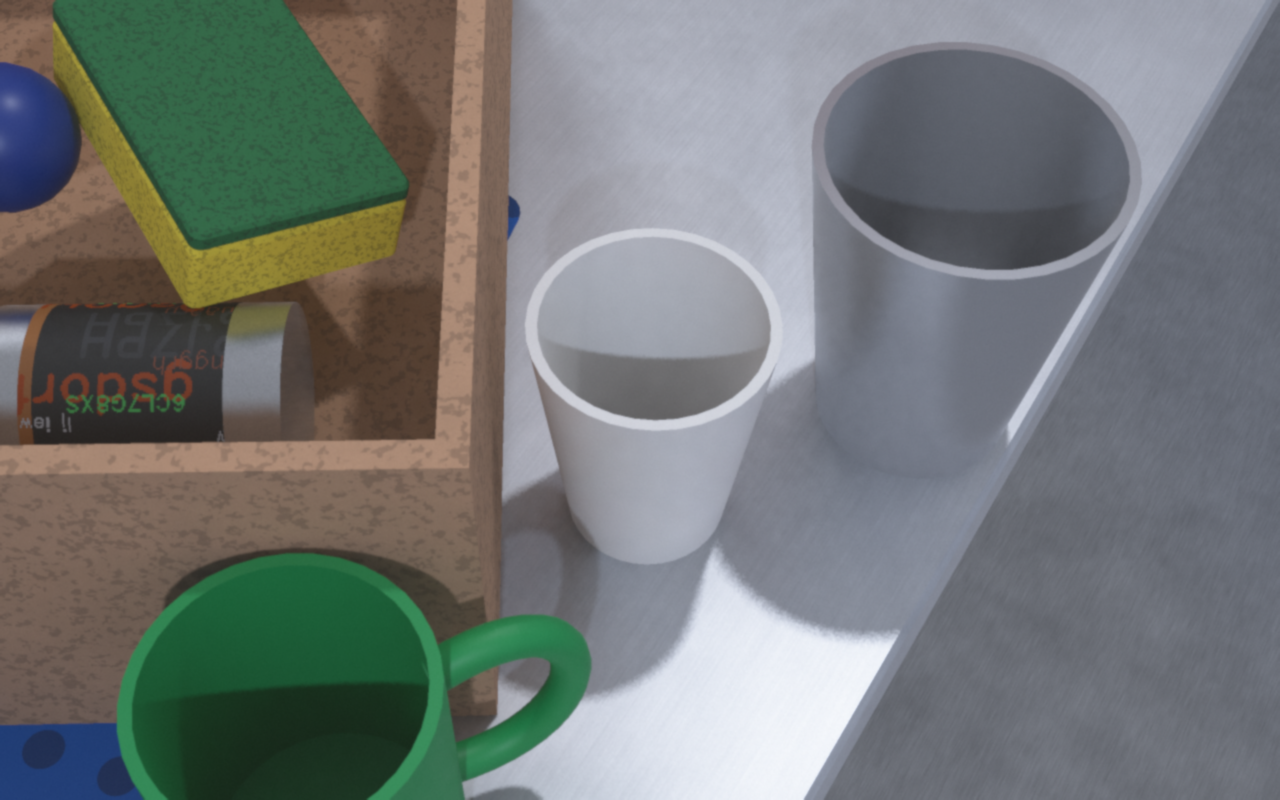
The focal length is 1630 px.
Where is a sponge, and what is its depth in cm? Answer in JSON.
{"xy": [228, 141], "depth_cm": 44.6}
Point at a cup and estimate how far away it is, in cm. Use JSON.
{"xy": [959, 198], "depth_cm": 47.4}
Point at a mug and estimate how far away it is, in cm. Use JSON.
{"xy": [324, 689], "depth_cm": 40.7}
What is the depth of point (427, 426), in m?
0.487
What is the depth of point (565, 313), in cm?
43.3
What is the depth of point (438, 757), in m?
0.343
